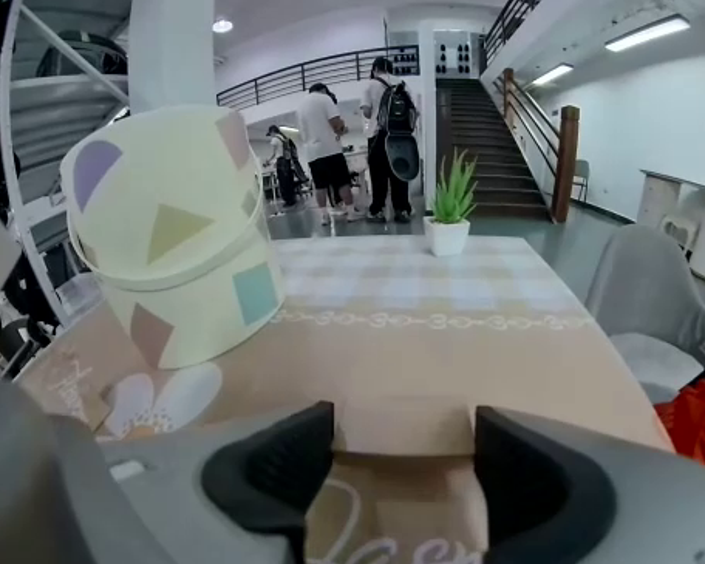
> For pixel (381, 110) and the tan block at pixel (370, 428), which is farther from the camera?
Pixel (381, 110)
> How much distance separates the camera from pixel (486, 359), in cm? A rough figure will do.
14 centimetres
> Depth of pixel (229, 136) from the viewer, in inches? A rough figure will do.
7 inches
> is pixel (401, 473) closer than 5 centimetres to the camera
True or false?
False
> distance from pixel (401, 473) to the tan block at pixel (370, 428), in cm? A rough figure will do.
3 centimetres
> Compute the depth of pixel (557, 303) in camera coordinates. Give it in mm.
170 millimetres
